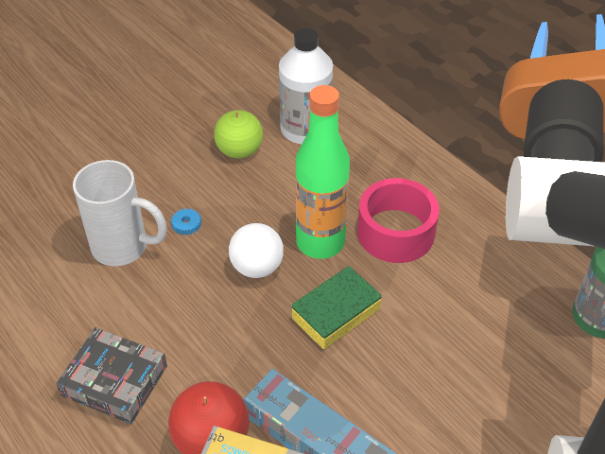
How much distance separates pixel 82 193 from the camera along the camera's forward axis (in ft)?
3.339

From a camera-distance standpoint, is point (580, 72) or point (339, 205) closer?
point (580, 72)

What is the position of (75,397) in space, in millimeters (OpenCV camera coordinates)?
(-238, 179, 924)

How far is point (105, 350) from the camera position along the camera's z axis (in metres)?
0.943

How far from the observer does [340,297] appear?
988 mm

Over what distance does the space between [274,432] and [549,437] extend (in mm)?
283

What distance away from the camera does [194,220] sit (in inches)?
42.84

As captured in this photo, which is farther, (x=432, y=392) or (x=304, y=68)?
(x=304, y=68)

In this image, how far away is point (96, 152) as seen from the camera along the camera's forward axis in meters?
1.179

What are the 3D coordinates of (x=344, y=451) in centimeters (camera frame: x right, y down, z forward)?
(4.1, 21.8, 85.5)

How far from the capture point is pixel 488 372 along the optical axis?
0.957 metres

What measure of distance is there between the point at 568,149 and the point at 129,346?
503mm

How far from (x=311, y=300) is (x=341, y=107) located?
1.178ft

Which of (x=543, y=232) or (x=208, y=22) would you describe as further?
(x=208, y=22)

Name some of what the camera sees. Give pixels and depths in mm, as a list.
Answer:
- bottle (321, 180): 958 mm
- gear (187, 226): 1082 mm

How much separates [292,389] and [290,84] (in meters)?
0.410

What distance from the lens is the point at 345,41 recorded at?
264.0 centimetres

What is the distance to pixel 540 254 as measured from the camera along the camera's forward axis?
1.065m
